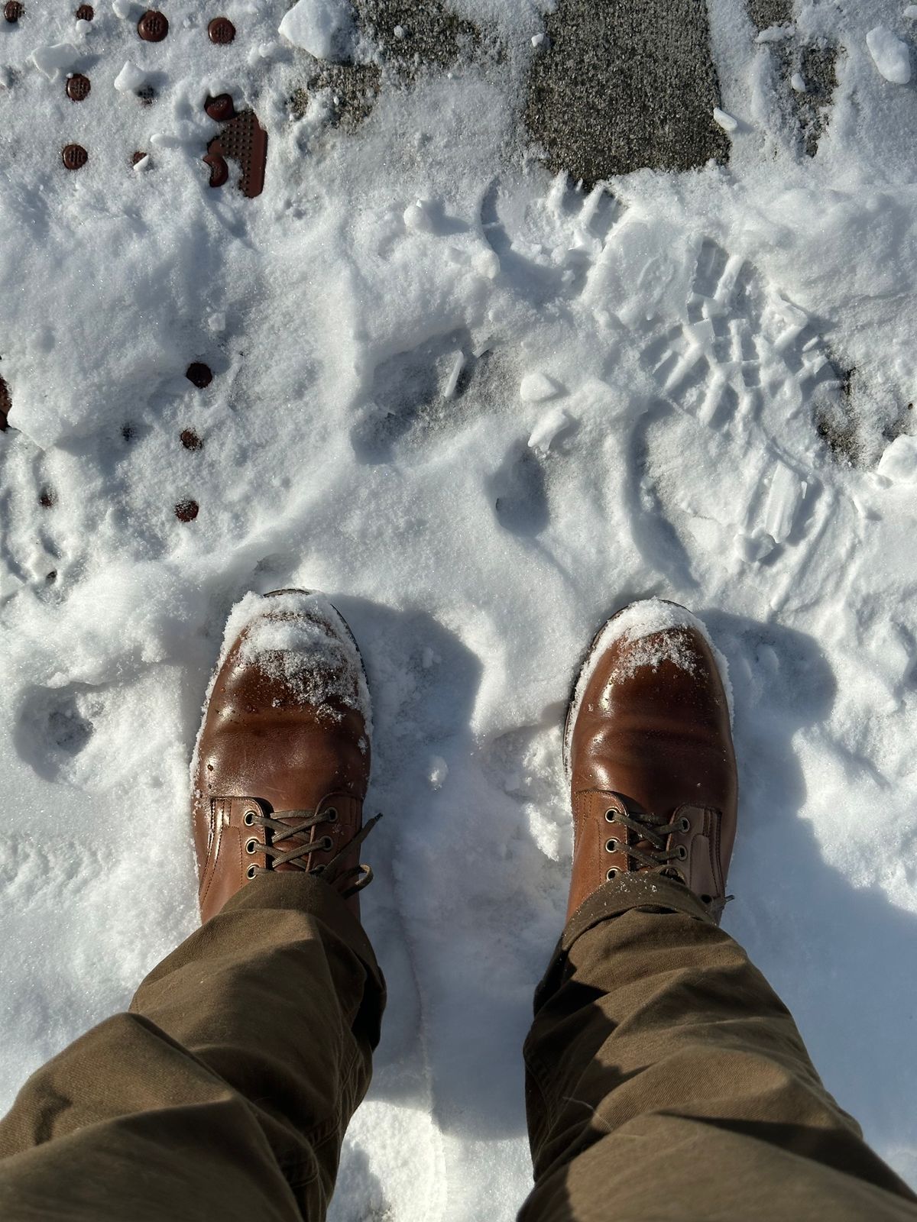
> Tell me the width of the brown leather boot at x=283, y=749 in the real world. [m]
That'd be about 0.107 m.
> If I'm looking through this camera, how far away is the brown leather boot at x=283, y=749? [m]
I'd estimate 0.688 m.
